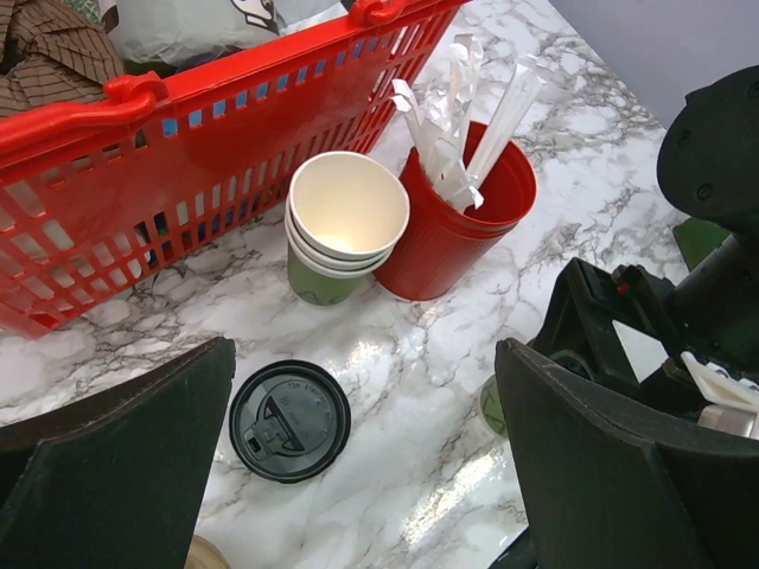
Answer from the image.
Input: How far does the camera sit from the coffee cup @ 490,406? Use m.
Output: 0.438 metres.
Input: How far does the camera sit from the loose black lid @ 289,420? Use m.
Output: 0.366 metres.
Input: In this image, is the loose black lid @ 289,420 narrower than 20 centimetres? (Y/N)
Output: Y.
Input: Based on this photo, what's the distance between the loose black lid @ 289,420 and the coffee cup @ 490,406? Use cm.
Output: 18.9 centimetres.
